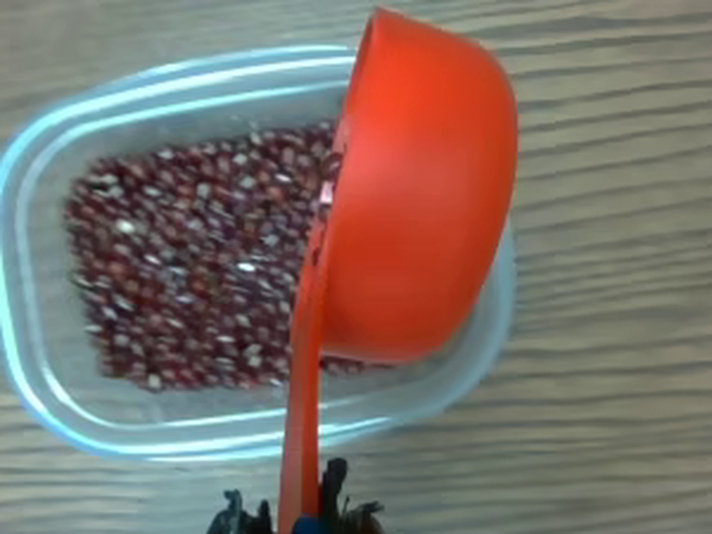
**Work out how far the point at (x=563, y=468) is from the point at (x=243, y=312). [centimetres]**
Looks like 14.3 centimetres.

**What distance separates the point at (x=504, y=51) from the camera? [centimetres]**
Roughly 31.1 centimetres from the viewpoint.

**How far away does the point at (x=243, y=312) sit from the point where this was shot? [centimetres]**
Approximately 28.1 centimetres.

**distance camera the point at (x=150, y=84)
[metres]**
0.235 metres.

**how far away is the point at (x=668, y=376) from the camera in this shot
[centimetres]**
It's roughly 31.2 centimetres from the lens.

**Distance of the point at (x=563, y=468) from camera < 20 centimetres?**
No.

